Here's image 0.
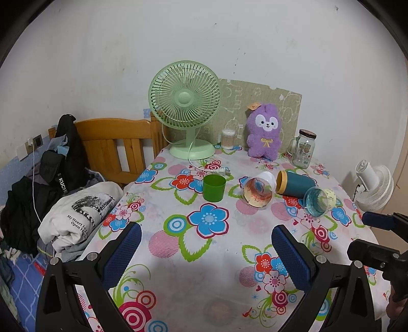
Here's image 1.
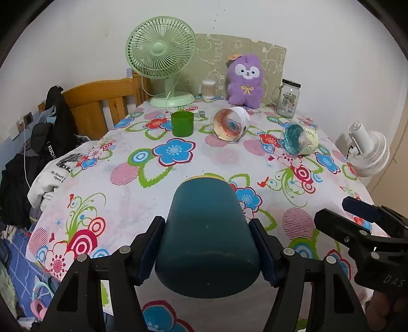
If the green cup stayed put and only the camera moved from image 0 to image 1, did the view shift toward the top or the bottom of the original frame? the bottom
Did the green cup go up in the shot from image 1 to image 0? no
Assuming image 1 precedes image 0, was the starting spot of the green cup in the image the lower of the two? no
